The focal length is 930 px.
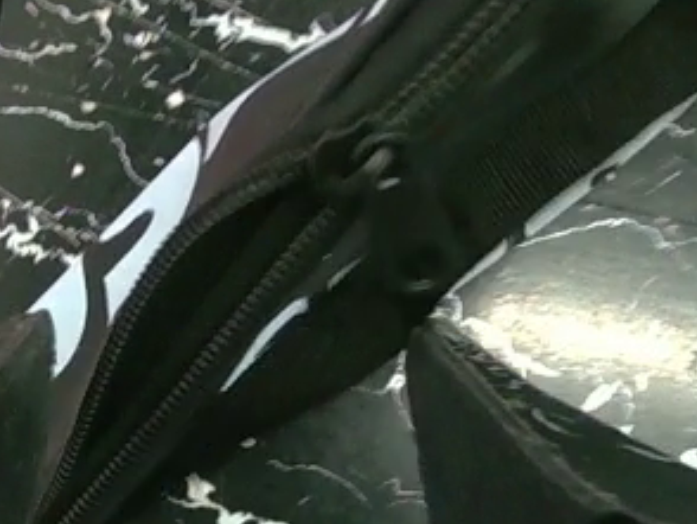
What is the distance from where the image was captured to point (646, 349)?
346 mm

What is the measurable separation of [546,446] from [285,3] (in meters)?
0.304

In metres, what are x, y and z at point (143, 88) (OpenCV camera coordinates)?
(-0.083, -0.070, 0.367)

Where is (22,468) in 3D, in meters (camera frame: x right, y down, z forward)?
(-0.047, 0.030, 0.130)

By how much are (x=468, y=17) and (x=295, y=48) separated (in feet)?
0.855

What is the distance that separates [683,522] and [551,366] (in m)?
0.274

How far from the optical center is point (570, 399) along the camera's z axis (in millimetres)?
344

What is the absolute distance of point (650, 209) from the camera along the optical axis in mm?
354

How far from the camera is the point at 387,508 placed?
1.111 ft

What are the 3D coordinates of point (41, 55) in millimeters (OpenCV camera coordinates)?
(-128, -86, 370)

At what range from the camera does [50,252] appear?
356 mm

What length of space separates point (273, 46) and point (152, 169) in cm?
6.9

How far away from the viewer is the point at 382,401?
0.345m

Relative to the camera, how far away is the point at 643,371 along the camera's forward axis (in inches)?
13.58

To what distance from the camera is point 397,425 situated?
1.126ft

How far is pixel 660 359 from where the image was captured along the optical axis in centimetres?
34.5

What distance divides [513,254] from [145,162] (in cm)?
14.6
